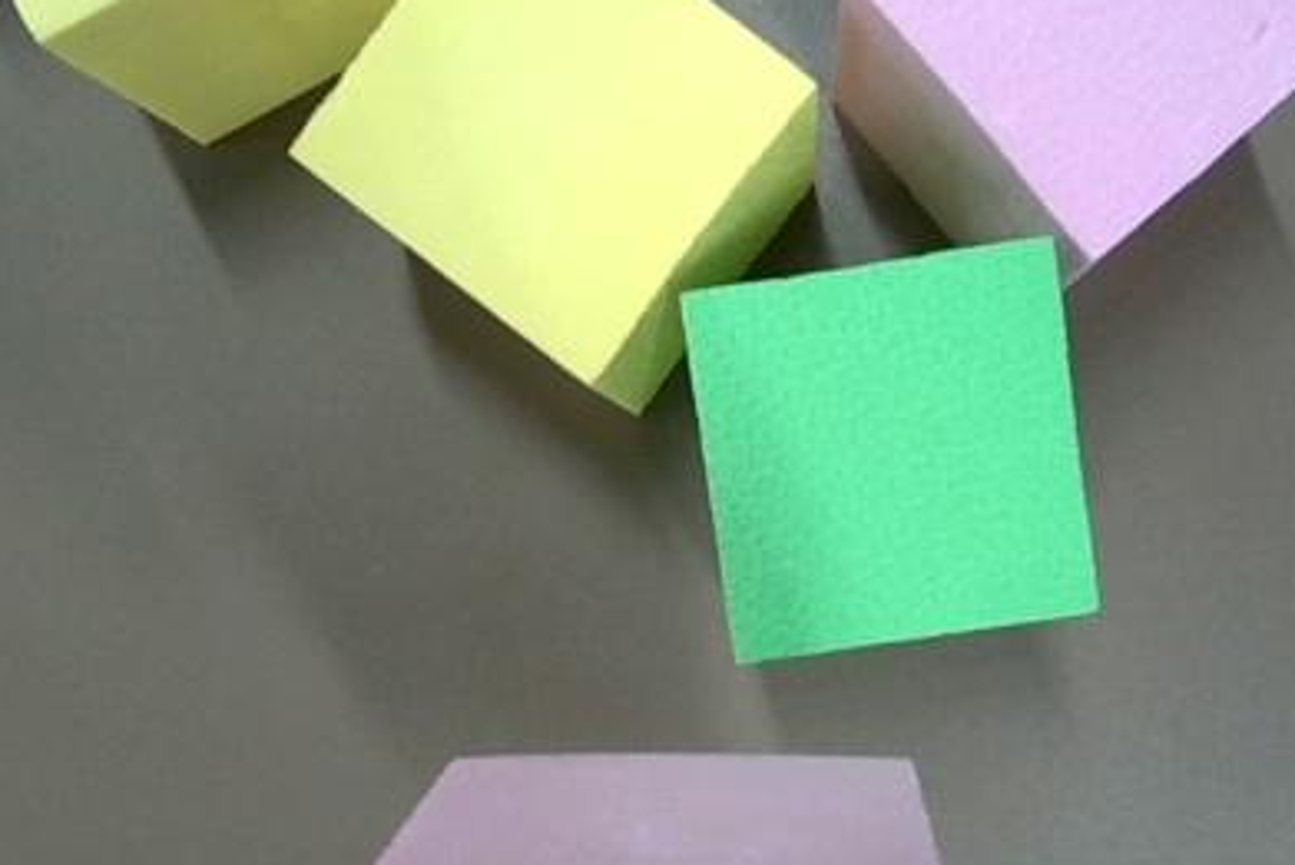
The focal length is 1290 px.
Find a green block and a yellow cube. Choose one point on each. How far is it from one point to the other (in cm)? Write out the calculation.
Green block: at (885, 405), depth ≈ 20.4 cm
Yellow cube: at (561, 124), depth ≈ 20.2 cm
Difference across the image ≈ 6.8 cm
Depth difference = 20.4 − 20.2 = 0.2 cm
Straight-line distance = √(difference across the image² + depth difference²) = √(6.8² + 0.2²) = 6.8 cm
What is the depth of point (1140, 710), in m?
0.27
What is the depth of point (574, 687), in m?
0.27
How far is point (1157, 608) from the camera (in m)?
0.27
